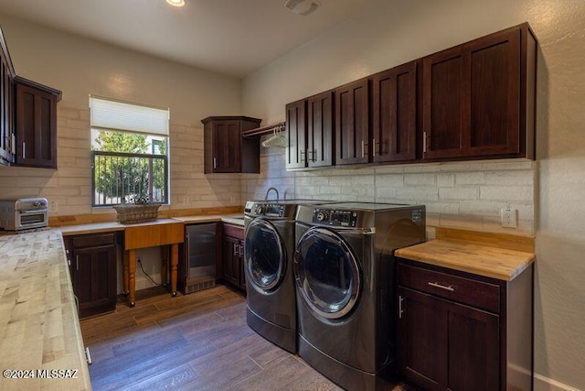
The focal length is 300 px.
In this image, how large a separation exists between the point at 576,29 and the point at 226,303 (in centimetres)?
351

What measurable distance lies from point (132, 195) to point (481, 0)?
3898mm

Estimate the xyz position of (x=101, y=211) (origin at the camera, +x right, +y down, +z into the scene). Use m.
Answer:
(-2.19, 0.19, 3.42)

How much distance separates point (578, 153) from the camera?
5.50 feet

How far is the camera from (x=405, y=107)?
2.09m

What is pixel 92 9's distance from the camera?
270 cm

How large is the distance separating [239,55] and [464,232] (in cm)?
315

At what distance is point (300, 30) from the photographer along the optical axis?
313 cm

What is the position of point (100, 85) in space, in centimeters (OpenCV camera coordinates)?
(-217, -124, 338)

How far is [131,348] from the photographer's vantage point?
7.88ft

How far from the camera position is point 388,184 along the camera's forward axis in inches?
104

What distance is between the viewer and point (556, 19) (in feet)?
5.70

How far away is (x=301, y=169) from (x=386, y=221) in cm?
130

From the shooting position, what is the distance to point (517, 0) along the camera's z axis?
6.14 ft

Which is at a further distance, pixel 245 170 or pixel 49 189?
pixel 245 170

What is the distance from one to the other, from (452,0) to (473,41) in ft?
2.11

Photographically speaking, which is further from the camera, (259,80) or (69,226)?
(259,80)

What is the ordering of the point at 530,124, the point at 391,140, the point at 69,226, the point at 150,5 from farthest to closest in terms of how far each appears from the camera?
the point at 69,226, the point at 150,5, the point at 391,140, the point at 530,124

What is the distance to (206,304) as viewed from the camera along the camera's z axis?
323 cm

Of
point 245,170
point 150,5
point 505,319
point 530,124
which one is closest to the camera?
point 505,319

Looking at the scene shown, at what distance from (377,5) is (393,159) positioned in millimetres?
1496

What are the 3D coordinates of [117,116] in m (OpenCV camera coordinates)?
(-2.07, -0.93, 3.54)

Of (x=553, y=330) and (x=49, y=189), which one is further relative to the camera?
(x=49, y=189)
